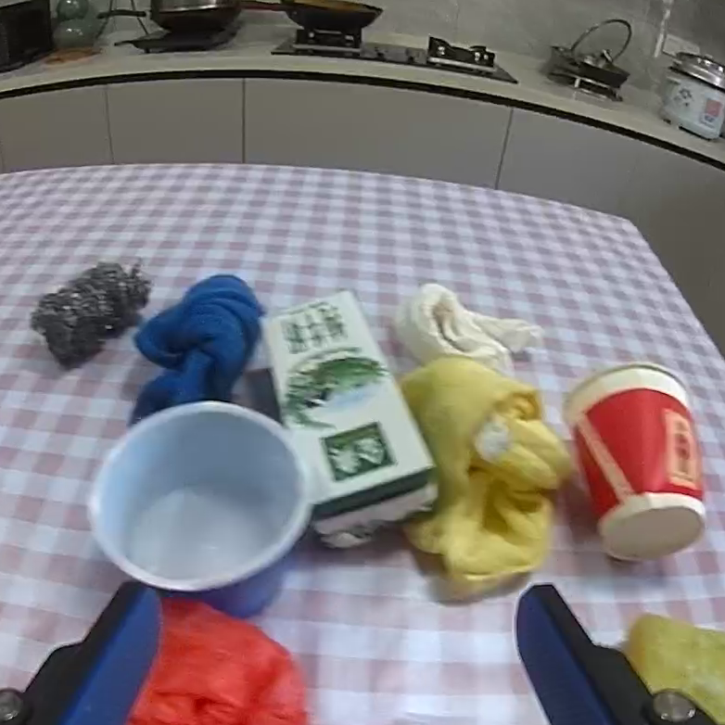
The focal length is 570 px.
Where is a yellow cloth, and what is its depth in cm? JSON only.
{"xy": [500, 465], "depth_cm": 23.7}
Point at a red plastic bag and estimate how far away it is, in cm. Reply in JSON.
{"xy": [217, 717], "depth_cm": 15.4}
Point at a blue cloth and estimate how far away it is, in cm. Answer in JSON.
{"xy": [201, 340], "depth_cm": 27.5}
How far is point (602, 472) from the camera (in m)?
0.242
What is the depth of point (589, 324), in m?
0.387
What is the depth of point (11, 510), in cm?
24.7
